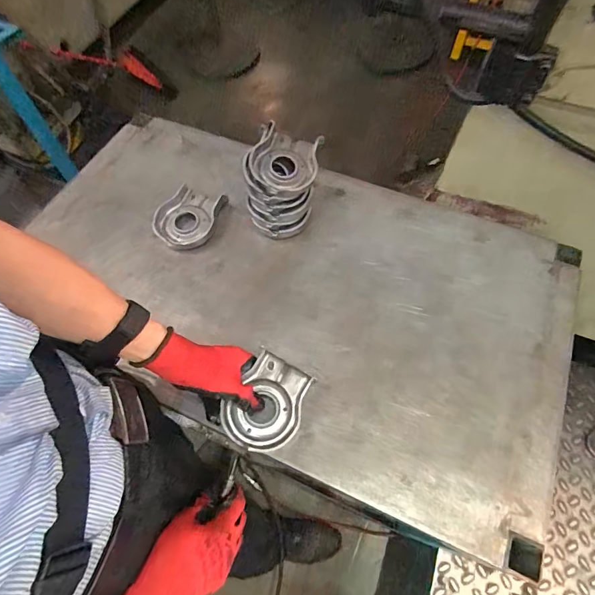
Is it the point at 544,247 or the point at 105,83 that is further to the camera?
the point at 105,83

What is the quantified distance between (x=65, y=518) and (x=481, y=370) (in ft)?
1.668

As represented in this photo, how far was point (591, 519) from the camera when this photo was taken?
31.93 inches

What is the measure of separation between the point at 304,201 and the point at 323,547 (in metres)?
0.943

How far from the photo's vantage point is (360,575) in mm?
1028

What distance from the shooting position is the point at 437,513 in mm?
447

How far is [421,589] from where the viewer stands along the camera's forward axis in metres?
1.019

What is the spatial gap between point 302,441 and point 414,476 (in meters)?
0.147

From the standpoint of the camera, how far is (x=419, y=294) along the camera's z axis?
1.963 ft

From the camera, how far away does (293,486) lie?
1.157 meters

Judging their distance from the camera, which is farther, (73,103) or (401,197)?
(73,103)

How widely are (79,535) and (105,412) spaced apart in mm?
98

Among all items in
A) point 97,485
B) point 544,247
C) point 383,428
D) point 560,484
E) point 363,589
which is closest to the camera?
point 97,485

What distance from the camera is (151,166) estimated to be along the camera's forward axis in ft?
2.522

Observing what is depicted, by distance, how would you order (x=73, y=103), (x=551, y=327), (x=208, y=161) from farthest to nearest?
(x=73, y=103) > (x=208, y=161) > (x=551, y=327)

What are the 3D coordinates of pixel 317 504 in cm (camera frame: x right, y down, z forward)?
(6.0, 62.7, 112.6)

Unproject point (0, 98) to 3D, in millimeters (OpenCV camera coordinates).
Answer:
(-1157, -775, 1488)

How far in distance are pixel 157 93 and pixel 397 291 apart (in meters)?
2.094

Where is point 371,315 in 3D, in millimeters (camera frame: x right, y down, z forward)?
(116, 28, 582)

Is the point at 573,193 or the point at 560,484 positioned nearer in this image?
the point at 573,193

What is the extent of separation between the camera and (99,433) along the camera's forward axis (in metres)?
0.338

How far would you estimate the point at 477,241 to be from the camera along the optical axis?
2.087ft
